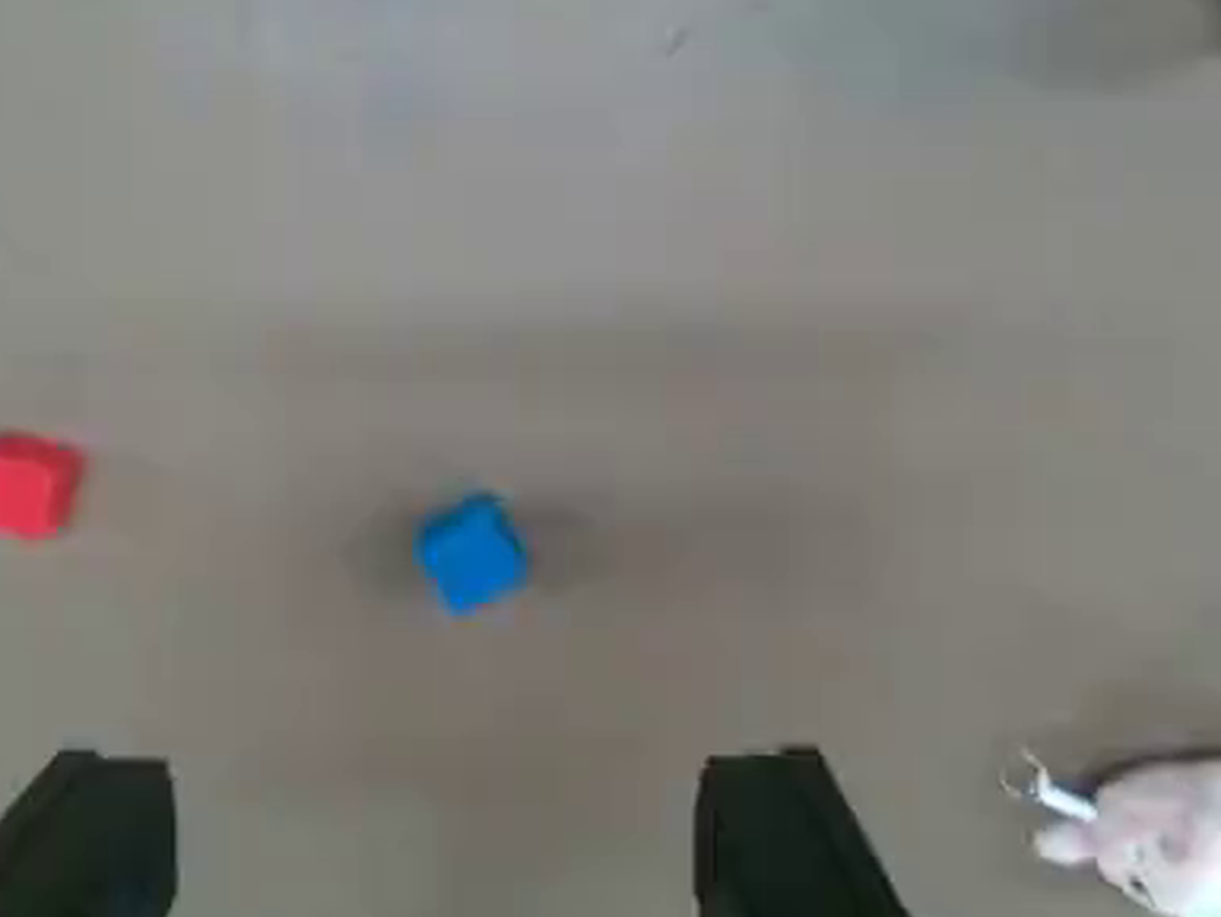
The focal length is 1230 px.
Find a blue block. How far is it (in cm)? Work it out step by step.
Location: (467, 547)
Opposite edges: (428, 576), (516, 532)
Span in pixels = √((516 - 428)² + (576 - 532)²) = 98 px
True span ≈ 4.3 cm
Distance from the camera = focal length × true span / span in pixels = 1230 × 4.3 / 98 = 54.0 cm
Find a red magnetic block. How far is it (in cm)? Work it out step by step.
Location: (23, 477)
Opposite edges: (11, 535), (36, 437)
Span in pixels = √((36 - 11)² + (535 - 437)²) = 101 px
True span ≈ 4.5 cm
Distance from the camera = focal length × true span / span in pixels = 1230 × 4.5 / 101 = 54.8 cm
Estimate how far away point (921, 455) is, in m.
0.562
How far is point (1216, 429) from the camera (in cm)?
56.1
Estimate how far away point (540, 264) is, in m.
0.542
